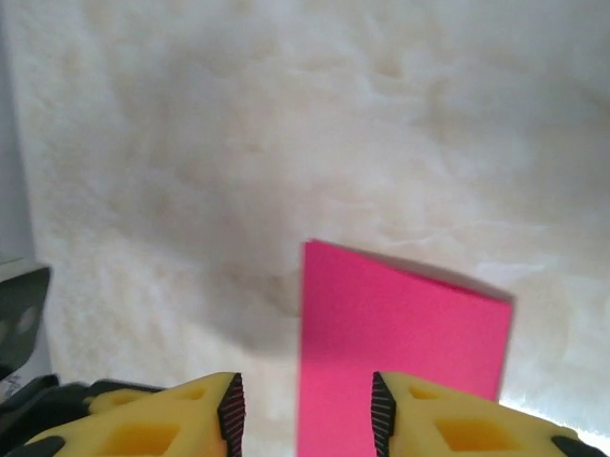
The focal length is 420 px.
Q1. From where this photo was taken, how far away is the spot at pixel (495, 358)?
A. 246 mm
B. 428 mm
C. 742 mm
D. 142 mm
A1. D

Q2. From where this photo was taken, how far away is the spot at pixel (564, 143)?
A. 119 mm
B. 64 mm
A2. A

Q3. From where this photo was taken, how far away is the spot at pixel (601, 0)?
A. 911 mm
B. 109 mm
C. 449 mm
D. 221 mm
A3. B

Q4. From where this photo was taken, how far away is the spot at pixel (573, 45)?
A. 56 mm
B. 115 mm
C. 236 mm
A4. B

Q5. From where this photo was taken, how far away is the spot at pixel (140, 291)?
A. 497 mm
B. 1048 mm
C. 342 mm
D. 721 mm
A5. C

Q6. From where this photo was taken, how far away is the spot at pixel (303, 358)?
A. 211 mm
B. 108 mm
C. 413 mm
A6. A

